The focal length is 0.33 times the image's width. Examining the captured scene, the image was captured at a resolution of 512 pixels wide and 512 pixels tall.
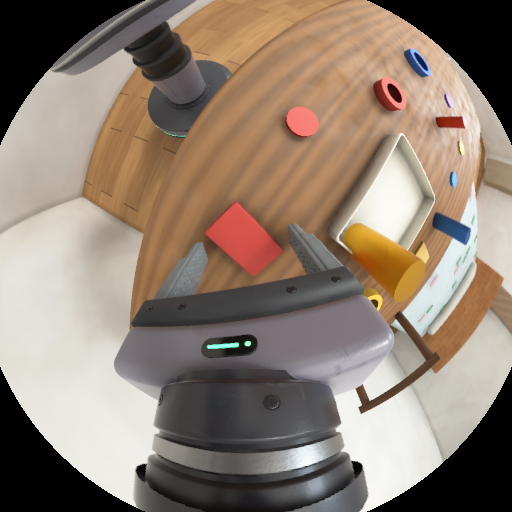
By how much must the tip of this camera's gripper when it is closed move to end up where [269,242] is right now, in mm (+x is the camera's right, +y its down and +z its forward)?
(26, -1, 3)

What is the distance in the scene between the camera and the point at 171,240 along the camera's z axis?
19.0 centimetres

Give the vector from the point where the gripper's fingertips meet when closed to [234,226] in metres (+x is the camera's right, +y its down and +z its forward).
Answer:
(-0.012, -0.017, -0.008)

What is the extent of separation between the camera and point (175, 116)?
1.565ft

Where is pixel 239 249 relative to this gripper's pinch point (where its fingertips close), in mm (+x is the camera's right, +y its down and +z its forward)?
(-8, 7, 5)

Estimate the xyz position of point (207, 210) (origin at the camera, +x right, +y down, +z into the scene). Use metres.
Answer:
(-0.054, -0.051, 0.178)

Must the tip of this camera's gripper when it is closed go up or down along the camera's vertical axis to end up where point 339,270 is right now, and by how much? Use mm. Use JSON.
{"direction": "down", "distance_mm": 21}

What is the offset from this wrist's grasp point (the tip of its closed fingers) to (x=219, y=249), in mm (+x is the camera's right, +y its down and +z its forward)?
(-33, 7, 16)

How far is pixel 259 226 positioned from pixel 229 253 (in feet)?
0.151

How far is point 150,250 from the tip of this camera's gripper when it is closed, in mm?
129

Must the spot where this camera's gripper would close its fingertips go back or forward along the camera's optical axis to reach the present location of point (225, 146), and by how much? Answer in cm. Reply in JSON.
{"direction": "back", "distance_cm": 3.7}

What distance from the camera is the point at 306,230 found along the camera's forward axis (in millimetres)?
198

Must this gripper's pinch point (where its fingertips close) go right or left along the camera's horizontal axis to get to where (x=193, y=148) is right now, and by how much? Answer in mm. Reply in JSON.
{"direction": "left", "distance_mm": 55}

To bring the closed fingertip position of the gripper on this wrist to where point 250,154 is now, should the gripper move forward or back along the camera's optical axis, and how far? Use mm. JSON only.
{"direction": "back", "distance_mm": 31}

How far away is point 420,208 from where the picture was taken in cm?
18.0

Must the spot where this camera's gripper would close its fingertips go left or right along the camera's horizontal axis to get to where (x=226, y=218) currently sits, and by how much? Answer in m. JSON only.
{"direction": "left", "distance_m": 0.020}

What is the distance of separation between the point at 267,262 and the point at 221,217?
2.96 inches

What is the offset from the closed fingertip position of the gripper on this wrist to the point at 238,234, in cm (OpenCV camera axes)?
(-0.8, -0.9, -0.4)

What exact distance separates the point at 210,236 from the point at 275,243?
0.073m

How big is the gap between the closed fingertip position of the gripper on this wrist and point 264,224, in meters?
0.030
